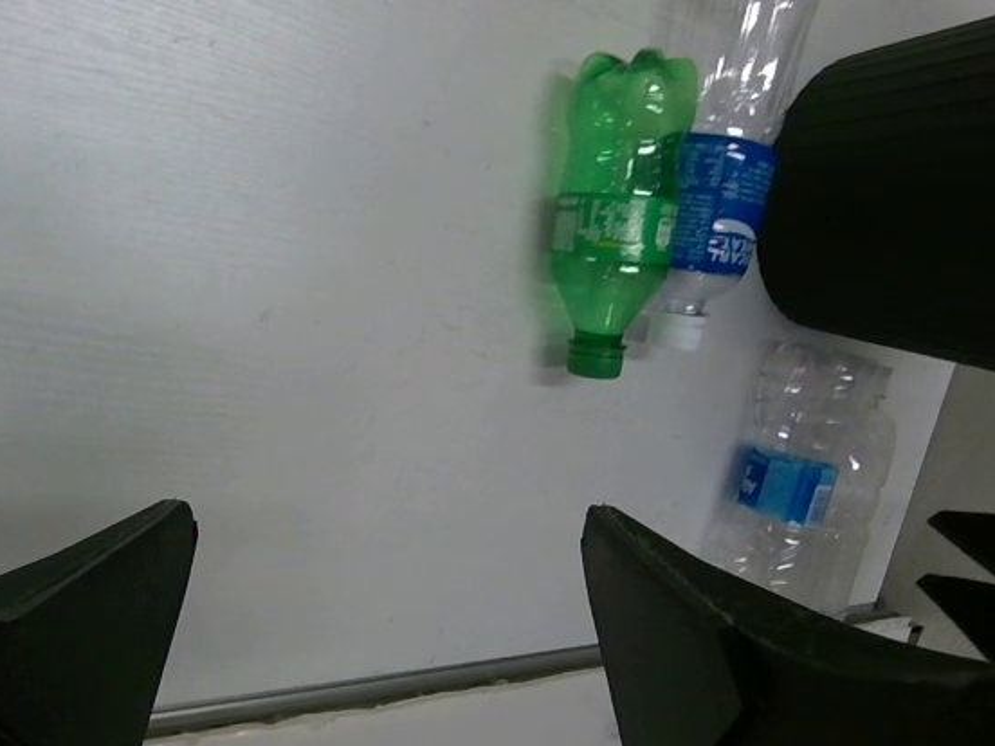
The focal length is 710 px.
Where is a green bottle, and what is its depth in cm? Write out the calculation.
Pixel: (631, 116)
Edge pixels: (592, 378), (642, 52)
Apparent size = √((642 - 592)² + (378 - 52)²) = 330 px
True size ≈ 15.9 cm
Depth = focal length · true size / apparent size = 710 · 15.9 / 330 = 34.2 cm
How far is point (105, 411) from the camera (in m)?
0.31
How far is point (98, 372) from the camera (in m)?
0.30
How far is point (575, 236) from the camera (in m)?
0.36
